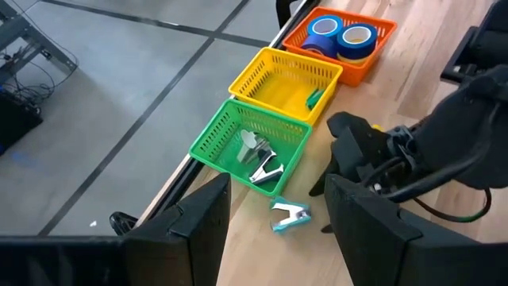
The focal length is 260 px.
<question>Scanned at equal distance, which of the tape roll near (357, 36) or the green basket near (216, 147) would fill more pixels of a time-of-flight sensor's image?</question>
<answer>the green basket</answer>
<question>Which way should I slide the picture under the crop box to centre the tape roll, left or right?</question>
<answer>left</answer>
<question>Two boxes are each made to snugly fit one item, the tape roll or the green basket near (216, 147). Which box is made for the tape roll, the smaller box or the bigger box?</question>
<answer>the smaller box</answer>
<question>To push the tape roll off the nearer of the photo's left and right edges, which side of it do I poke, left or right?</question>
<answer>left</answer>
